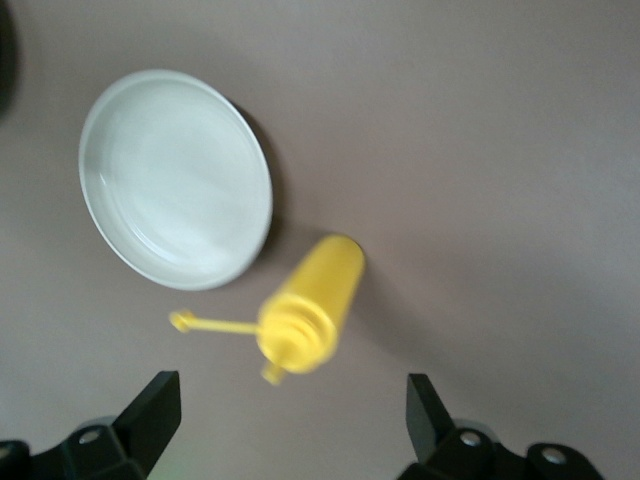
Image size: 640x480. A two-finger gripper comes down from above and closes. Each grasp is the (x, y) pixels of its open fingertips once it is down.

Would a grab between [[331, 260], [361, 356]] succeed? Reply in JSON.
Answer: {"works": false, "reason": "slips"}

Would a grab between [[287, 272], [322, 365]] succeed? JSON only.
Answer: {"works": true}

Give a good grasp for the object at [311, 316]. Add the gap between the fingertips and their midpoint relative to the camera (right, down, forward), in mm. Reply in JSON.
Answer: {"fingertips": [[258, 291], [350, 345]], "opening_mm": 69, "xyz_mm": [-12, 49, 250]}

